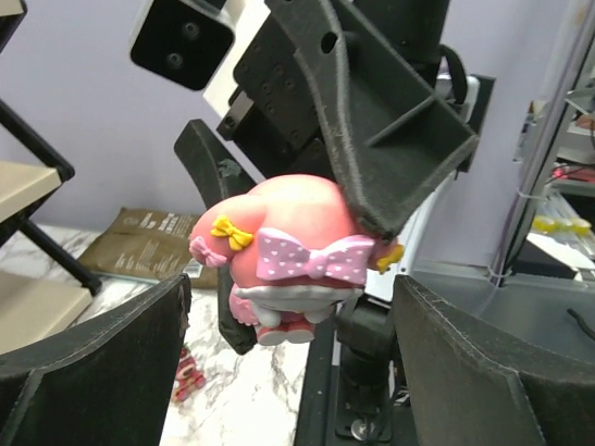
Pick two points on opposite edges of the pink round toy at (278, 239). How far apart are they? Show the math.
Actual size ≈ 4.0 cm
Opposite edges: (239, 196), (338, 304)
Apparent size = √((338 − 239)² + (304 − 196)²) = 147 px
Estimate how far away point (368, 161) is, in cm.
12.4
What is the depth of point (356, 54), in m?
0.163
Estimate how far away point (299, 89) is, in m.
0.190
